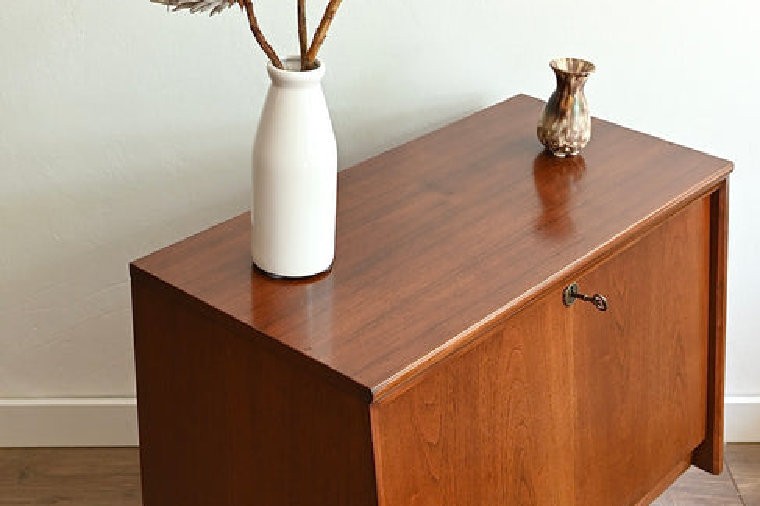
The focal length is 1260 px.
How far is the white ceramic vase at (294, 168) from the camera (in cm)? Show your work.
Edges: (297, 57), (290, 279)
Actual span ≈ 24.7 cm
Apparent span = √((297 − 290)² + (279 − 57)²) = 222 px
Distance from the camera = focal length × actual span ÷ apparent span = 1260 × 24.7 ÷ 222 = 140.2 cm
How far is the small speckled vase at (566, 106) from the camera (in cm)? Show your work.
Edges: (568, 57), (562, 157)
Actual span ≈ 13.8 cm
Apparent span = √((568 − 562)² + (157 − 57)²) = 100 px
Distance from the camera = focal length × actual span ÷ apparent span = 1260 × 13.8 ÷ 100 = 173.9 cm
